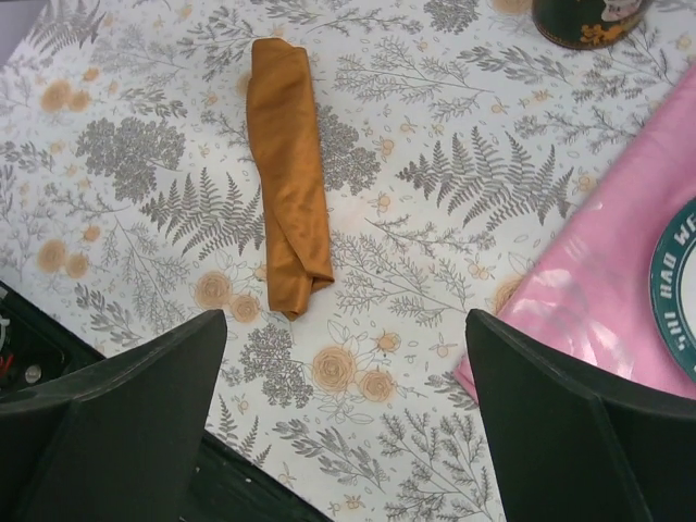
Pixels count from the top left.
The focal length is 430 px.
| sideways move to the napkin seen at (281, 113) | left: 6.8 cm |
| the napkin seen at (281, 113) range from camera | 42.7 cm |
| gripper tip distance to the plate seen at (672, 266) | 30.8 cm |
